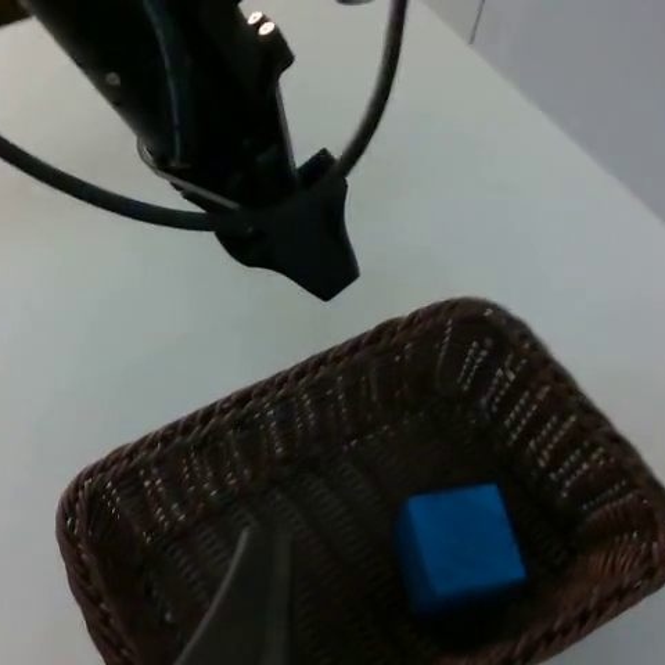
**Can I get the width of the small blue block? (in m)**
0.064 meters

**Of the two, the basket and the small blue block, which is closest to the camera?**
the small blue block

